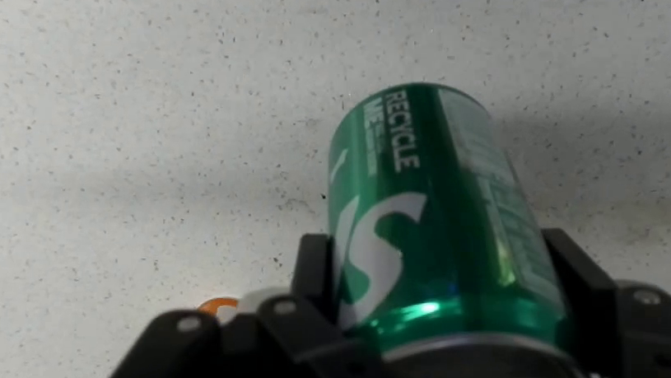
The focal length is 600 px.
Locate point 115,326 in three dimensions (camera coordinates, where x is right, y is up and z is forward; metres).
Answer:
(-0.173, -0.108, 0.468)

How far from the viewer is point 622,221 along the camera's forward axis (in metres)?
0.412

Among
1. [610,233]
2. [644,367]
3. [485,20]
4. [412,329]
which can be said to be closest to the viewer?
[644,367]

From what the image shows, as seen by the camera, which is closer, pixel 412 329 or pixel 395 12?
pixel 412 329

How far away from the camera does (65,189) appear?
42.2 cm

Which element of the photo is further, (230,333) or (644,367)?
(230,333)

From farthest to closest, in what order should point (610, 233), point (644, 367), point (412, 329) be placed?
point (610, 233) → point (412, 329) → point (644, 367)

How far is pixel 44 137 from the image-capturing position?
0.407 metres

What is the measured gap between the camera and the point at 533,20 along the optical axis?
0.363 m

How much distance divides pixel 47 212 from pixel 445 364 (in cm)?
38.9

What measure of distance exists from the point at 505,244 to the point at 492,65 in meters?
0.267

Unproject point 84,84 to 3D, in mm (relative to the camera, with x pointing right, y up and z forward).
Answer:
(-164, 68, 391)

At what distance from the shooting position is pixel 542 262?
5.26 inches

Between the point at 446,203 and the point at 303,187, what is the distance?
280 millimetres

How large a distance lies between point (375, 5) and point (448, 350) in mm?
285

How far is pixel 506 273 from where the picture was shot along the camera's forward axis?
0.123 metres

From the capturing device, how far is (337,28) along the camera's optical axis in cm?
37.0

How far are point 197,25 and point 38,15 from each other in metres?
0.100

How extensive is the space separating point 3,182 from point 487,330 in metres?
0.407

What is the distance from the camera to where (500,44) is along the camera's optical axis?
1.210 feet

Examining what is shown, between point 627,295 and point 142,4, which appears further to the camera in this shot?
point 142,4

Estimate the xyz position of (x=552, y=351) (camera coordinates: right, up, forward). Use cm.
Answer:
(4.2, -3.1, 11.7)

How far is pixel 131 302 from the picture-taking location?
1.502 ft
